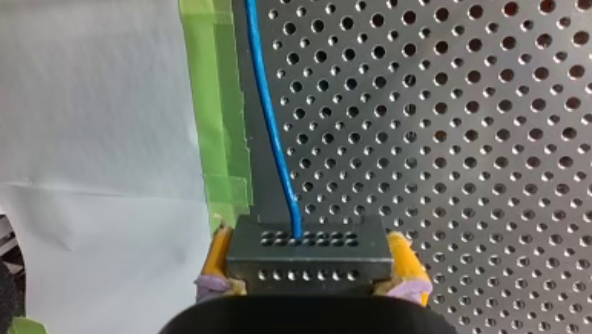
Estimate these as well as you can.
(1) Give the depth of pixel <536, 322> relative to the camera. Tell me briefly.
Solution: About 36.0 cm from the camera.
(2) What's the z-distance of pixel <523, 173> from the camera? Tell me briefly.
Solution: About 31.7 cm from the camera.
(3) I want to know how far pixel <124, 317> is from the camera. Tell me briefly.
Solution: The camera is 49.5 cm from pixel <124, 317>.
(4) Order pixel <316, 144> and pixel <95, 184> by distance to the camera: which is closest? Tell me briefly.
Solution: Pixel <316, 144>, it seems.
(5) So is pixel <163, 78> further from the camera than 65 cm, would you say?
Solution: No
